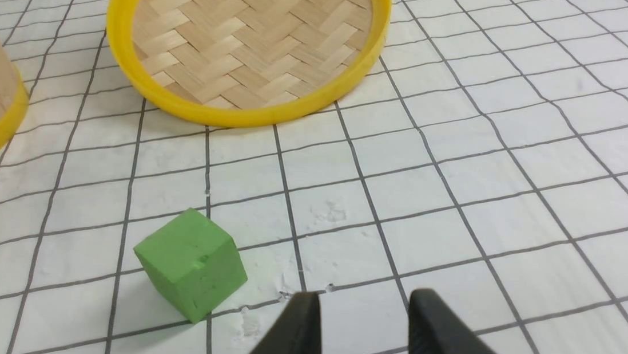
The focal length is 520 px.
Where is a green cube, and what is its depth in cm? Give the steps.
Pixel: (187, 255)
Endpoints: (163, 226), (224, 299)
Apparent span = sqrt((224 - 163)**2 + (299 - 226)**2) = 95 px
Physical span ~ 4.4 cm
Distance from the camera = focal length * physical span / apparent span = 520 * 4.4 / 95 = 24.1 cm
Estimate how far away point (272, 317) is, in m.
0.245
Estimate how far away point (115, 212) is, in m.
0.307
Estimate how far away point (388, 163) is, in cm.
32.1
